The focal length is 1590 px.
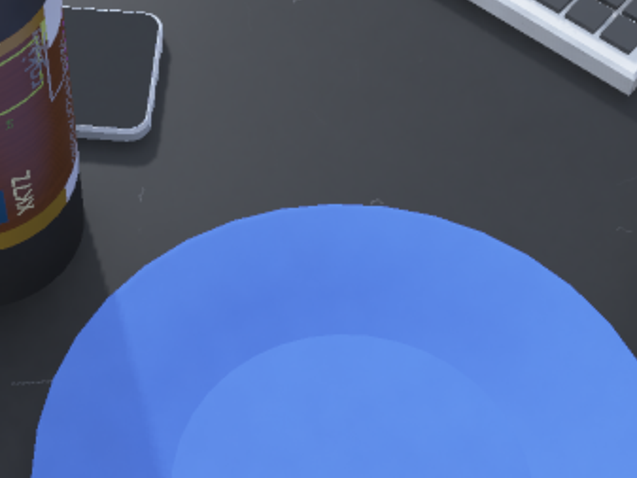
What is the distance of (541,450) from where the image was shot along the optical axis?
2.062 feet

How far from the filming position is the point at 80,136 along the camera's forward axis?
707 mm

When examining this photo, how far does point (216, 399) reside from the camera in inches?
24.96

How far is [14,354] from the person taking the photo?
0.644 meters

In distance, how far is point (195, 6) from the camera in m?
0.758

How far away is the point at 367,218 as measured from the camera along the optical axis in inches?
26.26
